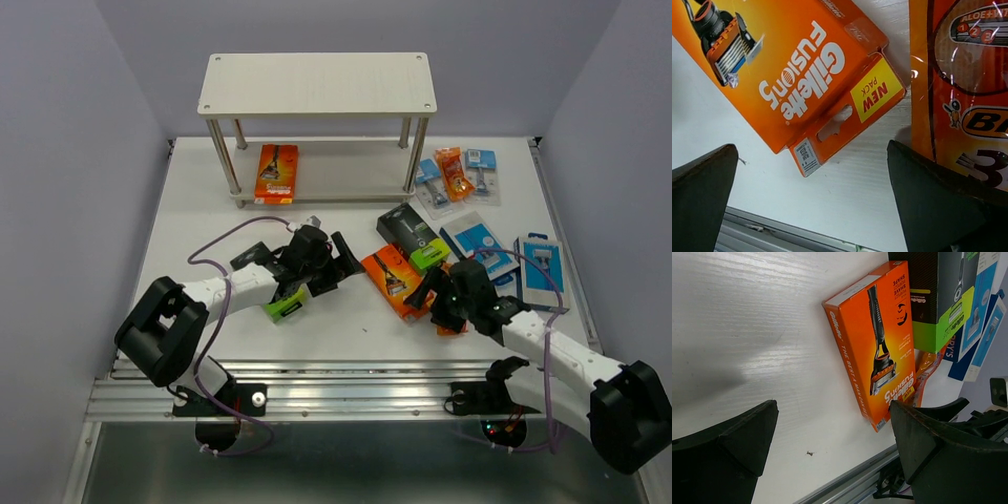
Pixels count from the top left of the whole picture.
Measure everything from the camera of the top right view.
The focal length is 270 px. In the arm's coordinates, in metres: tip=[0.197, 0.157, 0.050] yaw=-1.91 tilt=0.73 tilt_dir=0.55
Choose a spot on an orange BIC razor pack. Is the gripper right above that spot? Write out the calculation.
Orange BIC razor pack: at (981, 52)
Spot straight below the gripper: (826, 137)
Offset right in the picture ≈ 0.070 m
Offset up in the picture ≈ 0.058 m
Picture right, in the arm's axes = (cos(yaw), sin(yaw)) = (cos(-1.91), sin(-1.91)) = (-0.333, -0.943)
Picture up, in the arm's axes = (-sin(yaw), cos(yaw)) = (0.943, -0.333)
Move = offset right × picture right + offset up × picture up = 0.070 × (-0.333, -0.943) + 0.058 × (0.943, -0.333) = (0.031, -0.085) m
Goal = tip + move = (0.197, 0.157) + (0.031, -0.085) = (0.228, 0.072) m
Distance to move = √(0.031² + (-0.085)²) = 0.090 m
Lined up (within 0.02 m)? 0.090 ≥ 0.02, so no
